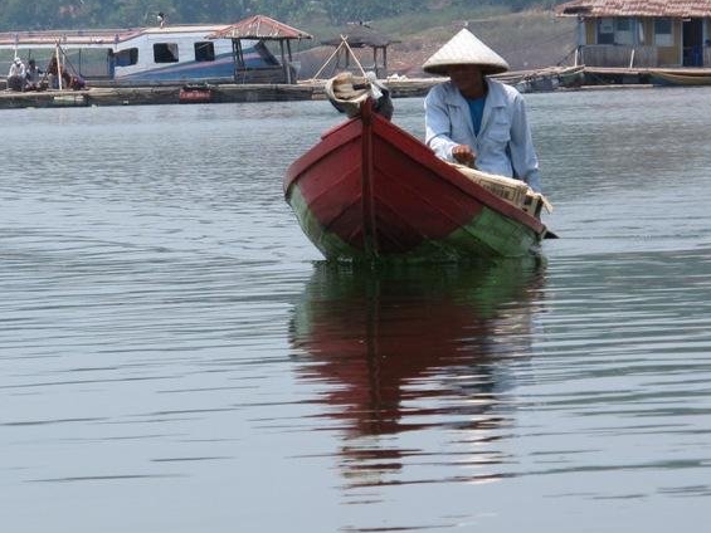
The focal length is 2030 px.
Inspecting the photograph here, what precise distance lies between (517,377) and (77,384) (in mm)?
2068

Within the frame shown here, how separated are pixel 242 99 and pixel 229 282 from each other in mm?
52040

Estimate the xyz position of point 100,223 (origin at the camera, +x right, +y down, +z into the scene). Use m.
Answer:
(-2.57, -0.44, 20.47)

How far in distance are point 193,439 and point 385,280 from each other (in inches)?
231

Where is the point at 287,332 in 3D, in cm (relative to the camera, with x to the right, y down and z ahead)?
(-38, 37, 1134)

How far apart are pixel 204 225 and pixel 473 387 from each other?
11078 mm

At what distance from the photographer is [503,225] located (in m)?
14.0

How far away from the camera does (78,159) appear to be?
35.0 m

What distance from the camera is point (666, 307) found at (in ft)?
38.3

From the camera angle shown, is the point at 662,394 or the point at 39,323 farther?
the point at 39,323

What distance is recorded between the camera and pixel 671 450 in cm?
729

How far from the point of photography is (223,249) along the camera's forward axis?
1712 cm

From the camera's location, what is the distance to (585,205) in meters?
20.7

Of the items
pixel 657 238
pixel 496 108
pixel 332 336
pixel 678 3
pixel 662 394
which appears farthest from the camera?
pixel 678 3

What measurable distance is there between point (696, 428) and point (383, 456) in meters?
1.23

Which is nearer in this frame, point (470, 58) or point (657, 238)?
point (470, 58)

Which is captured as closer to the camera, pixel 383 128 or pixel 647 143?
pixel 383 128

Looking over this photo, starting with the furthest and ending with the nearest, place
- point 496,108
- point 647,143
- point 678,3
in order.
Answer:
point 678,3 → point 647,143 → point 496,108

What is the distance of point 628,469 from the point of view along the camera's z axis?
7.00 meters

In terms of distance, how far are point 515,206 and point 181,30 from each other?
58.0 metres

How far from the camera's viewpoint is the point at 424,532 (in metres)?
6.26

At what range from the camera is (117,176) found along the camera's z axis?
29026 millimetres

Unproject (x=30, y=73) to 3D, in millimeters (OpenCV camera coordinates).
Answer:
(-11561, -6879, 72569)
